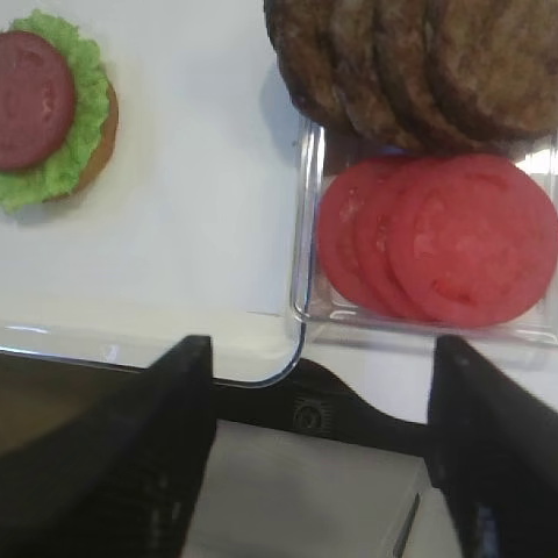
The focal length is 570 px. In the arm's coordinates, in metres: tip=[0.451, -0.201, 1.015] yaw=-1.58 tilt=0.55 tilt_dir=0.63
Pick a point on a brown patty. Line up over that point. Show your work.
Brown patty: pixel (295, 22)
Where the gripper would land: (441, 346)
Gap right in the image ≈ -0.052 m
Gap up in the image ≈ 0.144 m
Image right, in the arm's axes = (cos(yaw), sin(yaw)) = (cos(-1.58), sin(-1.58)) = (-0.009, -1.000)
Image up, in the arm's axes = (-sin(yaw), cos(yaw)) = (1.000, -0.009)
Move = gap right × image right + gap up × image up = -0.052 × (-0.009, -1.000) + 0.144 × (1.000, -0.009) = (0.144, 0.051) m
Target = tip + move = (0.451, -0.201) + (0.144, 0.051) = (0.595, -0.150) m
Length of the move = √(0.144² + 0.051²) = 0.153 m
Lined up before moving (within 0.02 m)? 0.153 ≥ 0.02, so no
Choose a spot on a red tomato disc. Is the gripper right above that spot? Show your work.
Red tomato disc: pixel (474, 243)
Where the gripper would land: (441, 346)
Gap right in the image ≈ 0.019 m
Gap up in the image ≈ 0.050 m
Image right, in the arm's axes = (cos(yaw), sin(yaw)) = (cos(-1.58), sin(-1.58)) = (-0.009, -1.000)
Image up, in the arm's axes = (-sin(yaw), cos(yaw)) = (1.000, -0.009)
Move = gap right × image right + gap up × image up = 0.019 × (-0.009, -1.000) + 0.050 × (1.000, -0.009) = (0.050, -0.019) m
Target = tip + move = (0.451, -0.201) + (0.050, -0.019) = (0.501, -0.220) m
Length of the move = √(0.050² + (-0.019)²) = 0.053 m
Lined up (within 0.02 m)? 0.053 ≥ 0.02, so no
